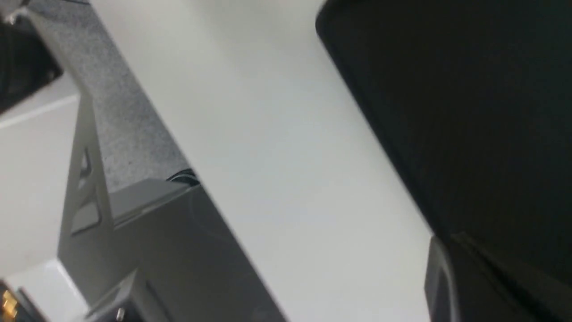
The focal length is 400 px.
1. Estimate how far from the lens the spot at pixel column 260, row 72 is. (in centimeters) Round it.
Somewhere near 41 centimeters.
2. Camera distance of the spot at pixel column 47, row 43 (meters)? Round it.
0.44 meters from the camera.
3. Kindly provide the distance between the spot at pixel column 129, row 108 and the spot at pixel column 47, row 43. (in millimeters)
Around 954 millimeters, point to point.
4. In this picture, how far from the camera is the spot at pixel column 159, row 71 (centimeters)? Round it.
It's roughly 42 centimeters from the lens.
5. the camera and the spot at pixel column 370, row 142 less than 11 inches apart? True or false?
False
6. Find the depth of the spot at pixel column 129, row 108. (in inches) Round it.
Around 53 inches.
